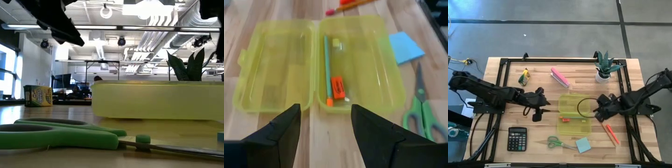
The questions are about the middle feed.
<question>Say how far the tool tip is from the teal pencil located at (327,60).
a: 12 cm b: 22 cm</question>
<answer>b: 22 cm</answer>
